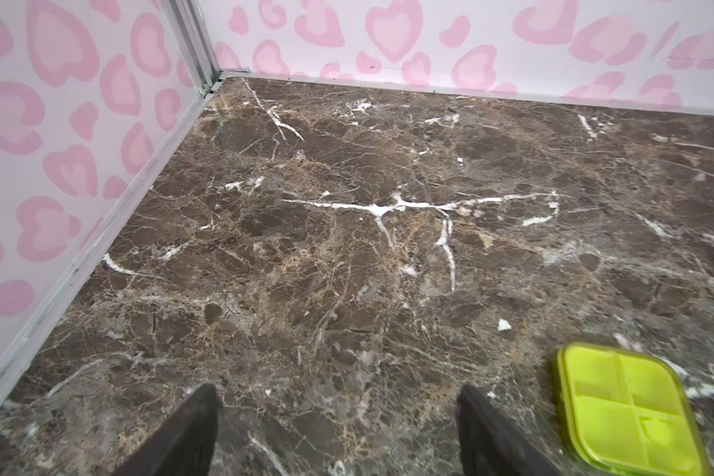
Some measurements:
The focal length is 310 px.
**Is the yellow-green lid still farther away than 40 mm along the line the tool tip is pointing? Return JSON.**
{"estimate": true}

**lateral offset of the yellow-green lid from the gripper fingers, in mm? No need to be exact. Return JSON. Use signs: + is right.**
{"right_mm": 179}

